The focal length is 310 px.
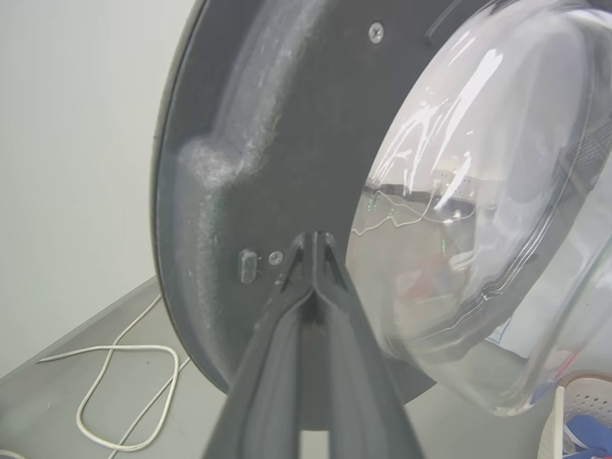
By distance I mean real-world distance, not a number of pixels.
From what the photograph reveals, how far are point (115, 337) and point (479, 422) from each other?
2.737ft

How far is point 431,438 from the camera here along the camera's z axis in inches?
20.92

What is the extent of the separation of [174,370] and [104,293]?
0.869 ft

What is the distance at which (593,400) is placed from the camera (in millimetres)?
447

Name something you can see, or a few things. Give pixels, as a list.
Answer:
- small screw (275,258)

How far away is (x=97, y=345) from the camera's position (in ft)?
2.628

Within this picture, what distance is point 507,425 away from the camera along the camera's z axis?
1.722ft

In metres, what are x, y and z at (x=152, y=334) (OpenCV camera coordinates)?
(-0.380, 0.260, 0.806)

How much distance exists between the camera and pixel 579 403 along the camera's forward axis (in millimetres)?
455

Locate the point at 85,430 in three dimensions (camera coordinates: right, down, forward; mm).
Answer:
(-425, 388, 620)

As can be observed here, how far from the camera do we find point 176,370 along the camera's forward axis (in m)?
0.714

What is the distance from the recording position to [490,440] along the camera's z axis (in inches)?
20.17

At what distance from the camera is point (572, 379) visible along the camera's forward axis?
1.425 feet

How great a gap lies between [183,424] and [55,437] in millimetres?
264

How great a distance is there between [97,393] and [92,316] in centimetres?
19.4
